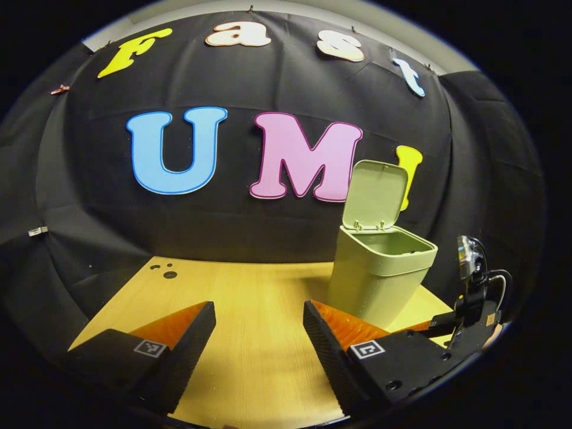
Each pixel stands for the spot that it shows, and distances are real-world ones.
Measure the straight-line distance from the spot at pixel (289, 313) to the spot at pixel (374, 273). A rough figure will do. 11 inches.
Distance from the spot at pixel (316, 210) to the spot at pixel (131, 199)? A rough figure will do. 24 inches.
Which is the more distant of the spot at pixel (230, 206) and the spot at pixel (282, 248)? The spot at pixel (282, 248).
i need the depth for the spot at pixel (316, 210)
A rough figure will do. 25 inches.
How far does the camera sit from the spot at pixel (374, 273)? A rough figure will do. 13 inches.
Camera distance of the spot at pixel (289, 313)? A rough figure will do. 18 inches.
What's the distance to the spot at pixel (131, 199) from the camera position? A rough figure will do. 18 inches.
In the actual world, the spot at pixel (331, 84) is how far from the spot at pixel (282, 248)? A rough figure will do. 27 inches.
